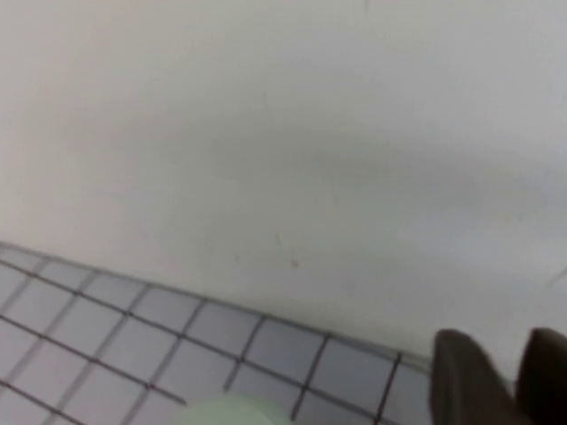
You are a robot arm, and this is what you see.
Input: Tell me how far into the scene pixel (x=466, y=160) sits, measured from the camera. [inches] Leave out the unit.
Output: 8.3
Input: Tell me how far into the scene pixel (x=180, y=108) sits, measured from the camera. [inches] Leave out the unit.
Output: 9.8
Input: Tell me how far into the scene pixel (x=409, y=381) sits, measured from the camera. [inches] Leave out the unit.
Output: 12.2
